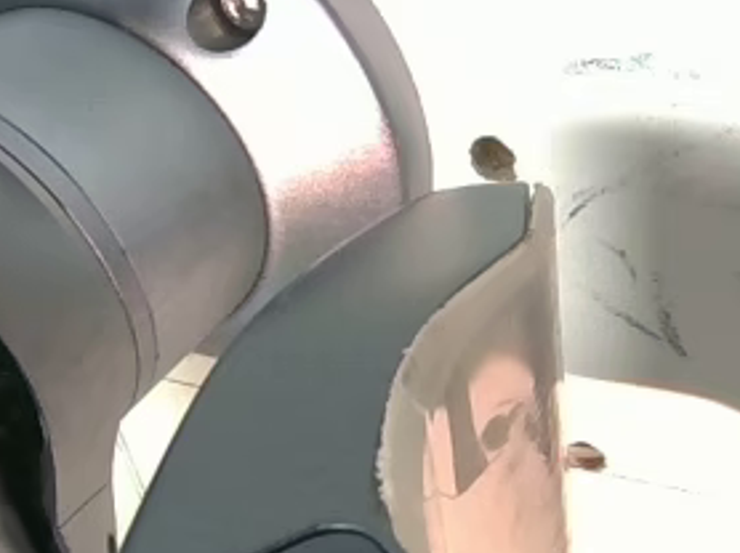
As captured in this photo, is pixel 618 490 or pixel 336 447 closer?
pixel 336 447

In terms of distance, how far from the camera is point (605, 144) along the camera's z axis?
0.17 m

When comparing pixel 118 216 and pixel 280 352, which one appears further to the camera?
pixel 118 216

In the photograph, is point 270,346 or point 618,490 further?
point 618,490

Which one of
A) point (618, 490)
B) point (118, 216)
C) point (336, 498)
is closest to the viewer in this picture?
point (336, 498)

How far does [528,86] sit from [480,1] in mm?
16

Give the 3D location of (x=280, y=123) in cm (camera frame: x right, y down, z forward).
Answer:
(-1.5, -2.6, 18.1)

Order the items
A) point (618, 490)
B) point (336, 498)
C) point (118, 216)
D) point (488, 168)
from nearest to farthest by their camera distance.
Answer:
1. point (336, 498)
2. point (118, 216)
3. point (488, 168)
4. point (618, 490)

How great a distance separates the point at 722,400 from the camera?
0.629 ft

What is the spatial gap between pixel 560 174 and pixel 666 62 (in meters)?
0.03

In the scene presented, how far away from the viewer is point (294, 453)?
8.3 cm

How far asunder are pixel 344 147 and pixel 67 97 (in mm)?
44

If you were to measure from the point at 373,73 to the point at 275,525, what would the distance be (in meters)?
0.12

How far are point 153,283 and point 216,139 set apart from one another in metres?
0.03

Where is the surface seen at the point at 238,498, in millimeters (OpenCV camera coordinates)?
(-10, 17, 81)

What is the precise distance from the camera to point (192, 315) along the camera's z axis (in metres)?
0.18

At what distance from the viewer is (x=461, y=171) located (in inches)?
7.55

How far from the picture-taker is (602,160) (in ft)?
0.58

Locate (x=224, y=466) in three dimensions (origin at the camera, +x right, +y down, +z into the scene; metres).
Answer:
(-0.011, 0.015, 0.084)

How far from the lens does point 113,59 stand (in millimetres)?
174

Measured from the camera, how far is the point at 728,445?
197 mm

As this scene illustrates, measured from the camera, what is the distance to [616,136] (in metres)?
0.17
